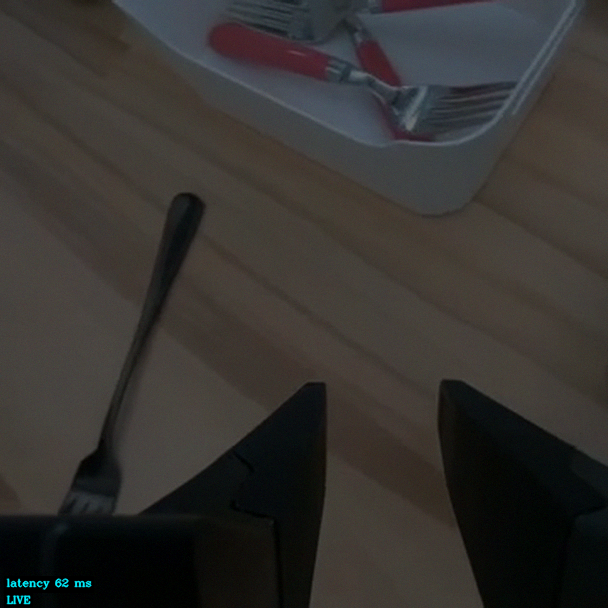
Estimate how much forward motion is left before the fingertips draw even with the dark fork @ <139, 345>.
around 15.9 centimetres
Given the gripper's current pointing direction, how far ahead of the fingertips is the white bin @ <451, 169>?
around 12.8 centimetres
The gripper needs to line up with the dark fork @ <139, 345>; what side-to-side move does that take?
left 11.2 centimetres
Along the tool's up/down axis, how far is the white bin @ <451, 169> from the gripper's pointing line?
up 3.0 centimetres
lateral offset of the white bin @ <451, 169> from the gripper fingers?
right 3.5 centimetres
